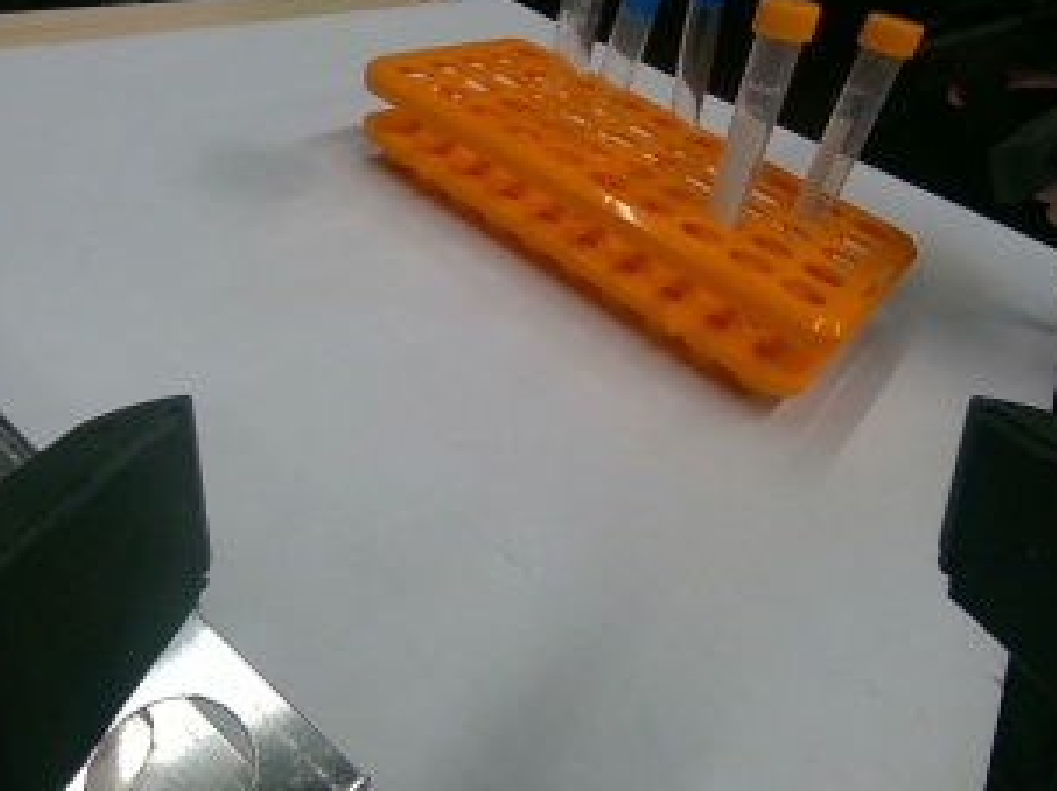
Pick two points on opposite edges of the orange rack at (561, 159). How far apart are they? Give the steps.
Actual size ≈ 23.7 cm
Edges: (370, 74), (860, 328)
Size in the image = √((860 − 370)² + (328 − 74)²) = 552 px
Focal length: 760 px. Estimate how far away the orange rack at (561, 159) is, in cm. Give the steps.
Depth = focal length × actual size / size in the image = 760 × 23.7 / 552 = 32.6 cm
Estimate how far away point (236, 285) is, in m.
0.281
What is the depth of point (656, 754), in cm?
18.4
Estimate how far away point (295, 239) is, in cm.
31.2
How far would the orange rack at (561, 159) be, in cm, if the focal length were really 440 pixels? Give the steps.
Depth = focal length × actual size / size in the image = 440 × 23.7 / 552 = 18.9 cm
